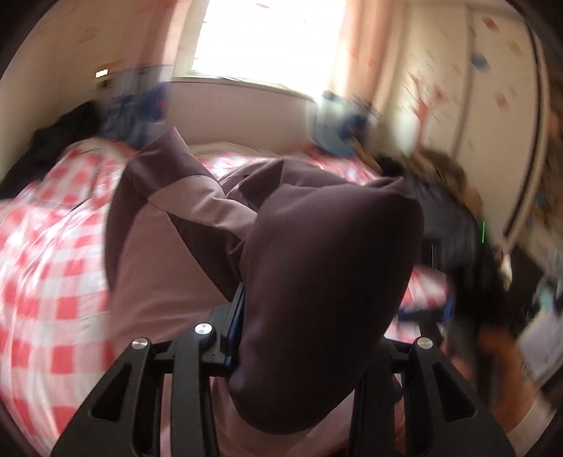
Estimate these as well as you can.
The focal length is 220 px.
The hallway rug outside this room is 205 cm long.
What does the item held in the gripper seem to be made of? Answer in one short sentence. It seems to be made of soft fabric.
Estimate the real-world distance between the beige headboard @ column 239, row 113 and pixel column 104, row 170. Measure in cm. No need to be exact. 76 cm
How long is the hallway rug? 205 cm
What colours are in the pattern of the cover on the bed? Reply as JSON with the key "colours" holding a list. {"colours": ["red", "white"]}
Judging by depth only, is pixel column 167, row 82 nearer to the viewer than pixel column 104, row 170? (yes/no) no
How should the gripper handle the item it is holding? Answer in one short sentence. Keep a steady grip on the bunched part and lift slowly so it doesn't slip or snag.
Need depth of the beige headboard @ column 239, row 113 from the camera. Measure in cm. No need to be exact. 102 cm
